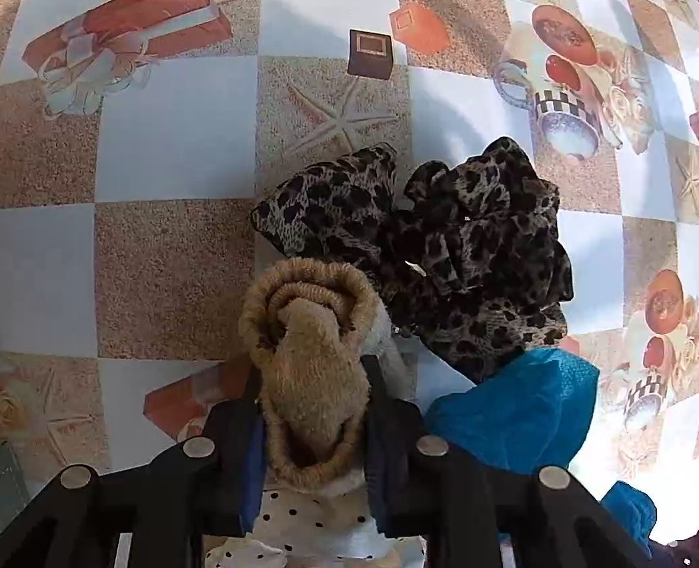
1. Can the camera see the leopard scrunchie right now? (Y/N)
Y
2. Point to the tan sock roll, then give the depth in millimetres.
(x=313, y=344), 93 millimetres
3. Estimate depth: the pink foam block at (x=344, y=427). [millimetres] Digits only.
not in view
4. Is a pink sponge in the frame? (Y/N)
N
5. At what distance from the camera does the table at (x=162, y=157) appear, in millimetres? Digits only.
143
